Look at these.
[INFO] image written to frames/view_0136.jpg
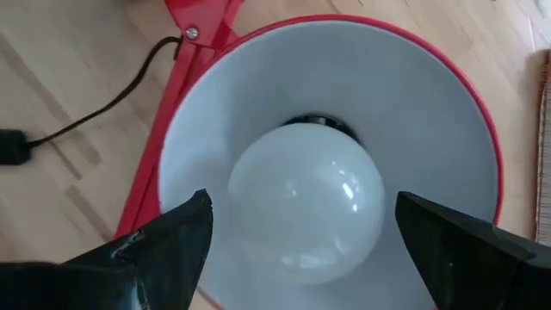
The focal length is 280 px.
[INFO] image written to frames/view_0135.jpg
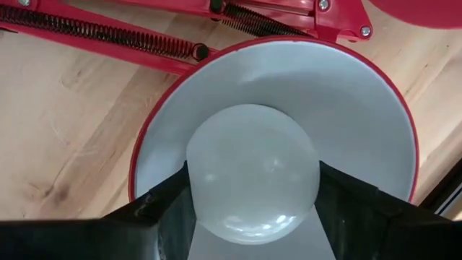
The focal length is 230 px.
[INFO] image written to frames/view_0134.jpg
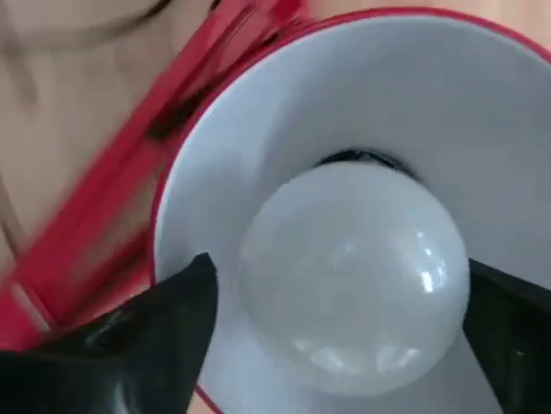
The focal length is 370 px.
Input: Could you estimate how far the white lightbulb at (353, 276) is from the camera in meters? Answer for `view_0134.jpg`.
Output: 0.085
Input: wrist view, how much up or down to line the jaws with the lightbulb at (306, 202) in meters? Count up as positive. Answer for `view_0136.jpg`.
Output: 0.004
